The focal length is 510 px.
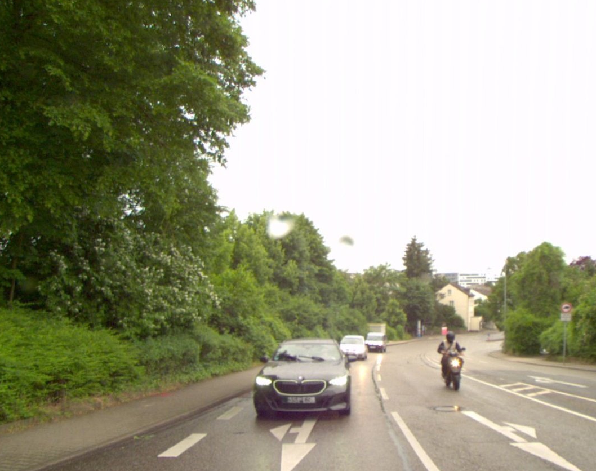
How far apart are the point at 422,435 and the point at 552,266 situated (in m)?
44.1

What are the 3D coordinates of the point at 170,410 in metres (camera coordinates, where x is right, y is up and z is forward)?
(-2.66, -3.67, 10.41)

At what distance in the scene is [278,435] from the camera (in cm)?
828

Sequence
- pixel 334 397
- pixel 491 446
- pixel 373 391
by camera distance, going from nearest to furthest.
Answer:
1. pixel 491 446
2. pixel 334 397
3. pixel 373 391

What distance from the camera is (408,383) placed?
52.9ft

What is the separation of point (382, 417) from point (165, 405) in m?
4.84

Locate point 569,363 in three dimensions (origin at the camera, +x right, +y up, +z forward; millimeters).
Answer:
(16226, -7533, 28736)

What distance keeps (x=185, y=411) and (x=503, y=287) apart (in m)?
64.6

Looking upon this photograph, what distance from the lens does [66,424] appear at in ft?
29.0

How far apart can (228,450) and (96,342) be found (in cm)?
472

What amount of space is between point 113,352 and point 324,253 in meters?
54.2

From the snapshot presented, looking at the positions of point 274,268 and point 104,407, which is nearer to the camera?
point 104,407

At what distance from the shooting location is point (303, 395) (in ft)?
29.3

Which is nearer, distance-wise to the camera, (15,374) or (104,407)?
(15,374)

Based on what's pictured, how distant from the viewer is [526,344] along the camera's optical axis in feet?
143

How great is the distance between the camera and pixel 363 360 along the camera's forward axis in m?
30.0

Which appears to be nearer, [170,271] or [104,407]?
[104,407]

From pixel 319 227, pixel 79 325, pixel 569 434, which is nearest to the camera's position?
pixel 569 434

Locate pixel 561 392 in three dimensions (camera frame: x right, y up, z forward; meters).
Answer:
(7.55, -4.43, 13.59)

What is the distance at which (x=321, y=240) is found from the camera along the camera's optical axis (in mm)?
64700

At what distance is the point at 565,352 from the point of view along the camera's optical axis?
1249 inches

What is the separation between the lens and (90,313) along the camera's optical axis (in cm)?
1275

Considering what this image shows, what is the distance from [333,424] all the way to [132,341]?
5871mm
